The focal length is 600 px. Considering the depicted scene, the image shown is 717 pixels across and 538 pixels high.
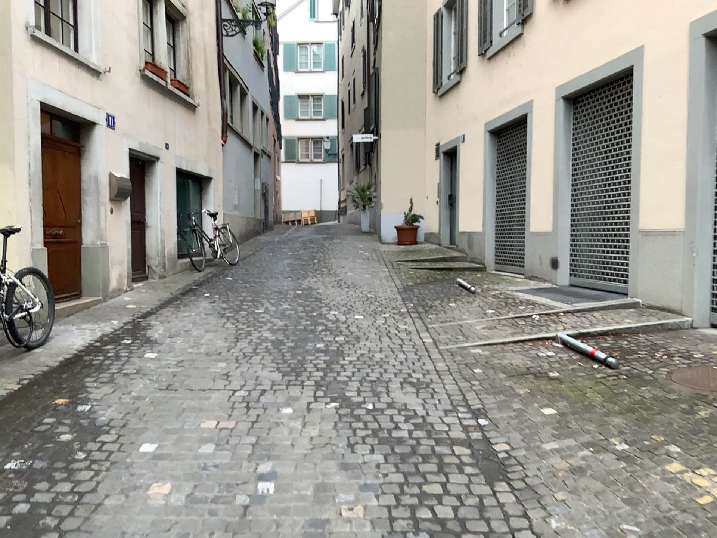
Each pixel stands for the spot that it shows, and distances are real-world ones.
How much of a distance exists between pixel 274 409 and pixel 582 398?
194 centimetres

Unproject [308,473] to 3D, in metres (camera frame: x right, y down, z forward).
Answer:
(-0.22, 0.99, 2.92)

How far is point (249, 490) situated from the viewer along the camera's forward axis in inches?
108

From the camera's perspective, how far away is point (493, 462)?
3.04 metres

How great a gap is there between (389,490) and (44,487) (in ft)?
5.17

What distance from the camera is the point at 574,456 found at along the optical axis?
9.95ft

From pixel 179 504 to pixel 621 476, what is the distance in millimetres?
2027

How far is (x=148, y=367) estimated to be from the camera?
4.56 meters

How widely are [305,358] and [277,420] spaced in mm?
1277

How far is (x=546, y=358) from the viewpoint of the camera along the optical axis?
467cm

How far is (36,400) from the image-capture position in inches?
149

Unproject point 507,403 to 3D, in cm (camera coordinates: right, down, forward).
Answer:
(98, 85, 381)

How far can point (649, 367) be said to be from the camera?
423cm

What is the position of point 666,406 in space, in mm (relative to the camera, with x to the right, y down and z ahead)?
(1855, 809, 3539)

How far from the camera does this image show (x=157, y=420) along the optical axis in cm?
351

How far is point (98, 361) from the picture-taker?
4.70 meters
